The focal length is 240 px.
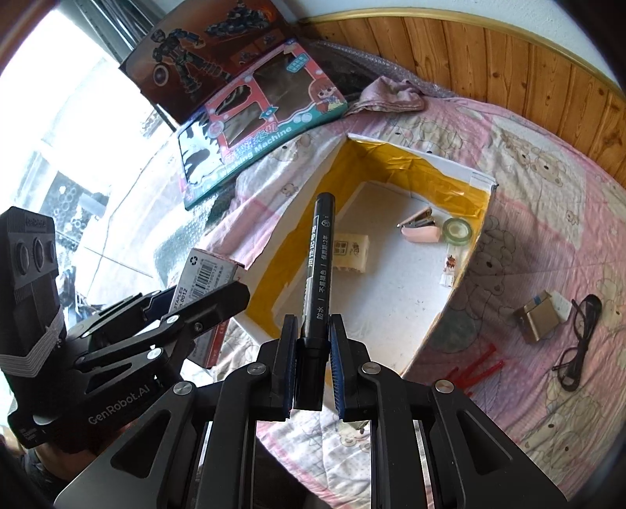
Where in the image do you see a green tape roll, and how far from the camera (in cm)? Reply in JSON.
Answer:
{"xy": [457, 230], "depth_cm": 31.0}

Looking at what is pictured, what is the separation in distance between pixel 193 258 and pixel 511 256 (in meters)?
0.402

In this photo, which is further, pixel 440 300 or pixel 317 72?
pixel 317 72

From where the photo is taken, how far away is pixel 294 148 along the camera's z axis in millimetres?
481

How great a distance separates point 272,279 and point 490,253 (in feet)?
1.105

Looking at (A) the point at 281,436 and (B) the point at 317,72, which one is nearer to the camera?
(A) the point at 281,436

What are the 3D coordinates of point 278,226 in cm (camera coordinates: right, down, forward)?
(-4.2, -4.4, 32.1)

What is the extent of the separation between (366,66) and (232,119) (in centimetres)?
38.3

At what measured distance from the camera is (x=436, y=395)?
62 mm

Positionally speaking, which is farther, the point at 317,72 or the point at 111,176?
the point at 111,176

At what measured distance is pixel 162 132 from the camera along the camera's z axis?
4031 millimetres

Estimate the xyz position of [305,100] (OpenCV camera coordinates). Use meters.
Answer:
(-0.009, -0.363, 0.463)

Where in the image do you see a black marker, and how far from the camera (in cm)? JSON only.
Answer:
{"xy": [319, 270], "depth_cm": 12.8}

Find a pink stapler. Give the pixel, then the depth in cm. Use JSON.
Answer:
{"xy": [421, 231], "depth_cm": 32.7}

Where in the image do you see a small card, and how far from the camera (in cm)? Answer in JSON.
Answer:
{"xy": [450, 268], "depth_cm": 30.2}

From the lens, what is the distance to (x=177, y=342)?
0.304 ft

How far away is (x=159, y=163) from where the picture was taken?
11.272ft

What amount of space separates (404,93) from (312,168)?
296 mm

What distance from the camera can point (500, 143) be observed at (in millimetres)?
326

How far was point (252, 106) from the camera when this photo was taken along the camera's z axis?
0.521m

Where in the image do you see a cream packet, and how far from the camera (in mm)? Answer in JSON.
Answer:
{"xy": [352, 253], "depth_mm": 359}

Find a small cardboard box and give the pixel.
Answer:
(540,317)

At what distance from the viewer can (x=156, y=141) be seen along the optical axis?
3.924 metres
